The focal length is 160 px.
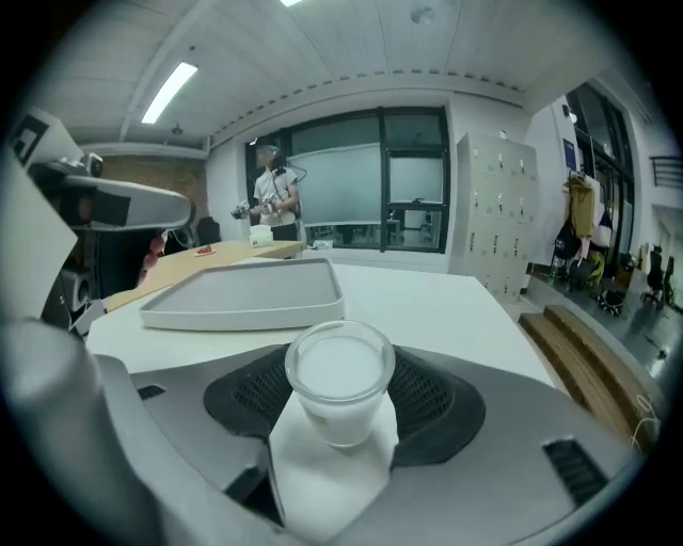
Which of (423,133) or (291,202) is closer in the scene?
(291,202)

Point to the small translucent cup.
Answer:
[339,376]

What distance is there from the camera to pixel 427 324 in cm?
22.8

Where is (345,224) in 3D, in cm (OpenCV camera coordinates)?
(5.8, -72.9, 254.8)

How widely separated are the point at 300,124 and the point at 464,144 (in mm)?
2522

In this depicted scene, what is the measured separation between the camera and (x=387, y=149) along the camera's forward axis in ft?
6.425

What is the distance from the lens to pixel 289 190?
132.8 cm

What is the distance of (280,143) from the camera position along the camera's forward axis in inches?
92.71

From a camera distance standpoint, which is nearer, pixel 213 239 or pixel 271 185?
pixel 271 185

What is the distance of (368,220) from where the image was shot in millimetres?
2415

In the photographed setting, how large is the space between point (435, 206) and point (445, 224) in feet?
0.970

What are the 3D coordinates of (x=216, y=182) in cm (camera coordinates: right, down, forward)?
(-264.6, -183.0, 264.8)

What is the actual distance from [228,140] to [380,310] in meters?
3.989

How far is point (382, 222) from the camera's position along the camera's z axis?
7.584 feet

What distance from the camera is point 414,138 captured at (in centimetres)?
181.7

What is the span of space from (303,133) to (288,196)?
1918 mm

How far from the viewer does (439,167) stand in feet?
6.095

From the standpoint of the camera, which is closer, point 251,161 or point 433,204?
point 433,204
